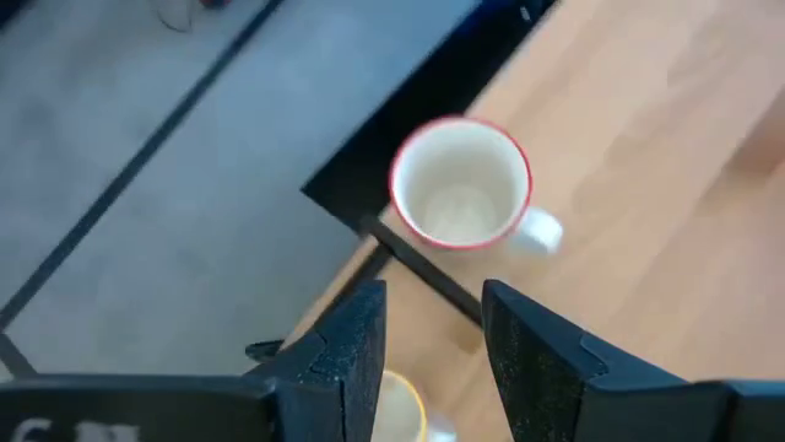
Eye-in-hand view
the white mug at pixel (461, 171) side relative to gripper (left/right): Right
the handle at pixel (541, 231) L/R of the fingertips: Right
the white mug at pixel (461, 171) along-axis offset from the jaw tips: 6.2 in
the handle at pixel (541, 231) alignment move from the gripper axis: Right 3.1 in, then down 1.2 in
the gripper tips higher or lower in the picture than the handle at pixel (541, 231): Lower
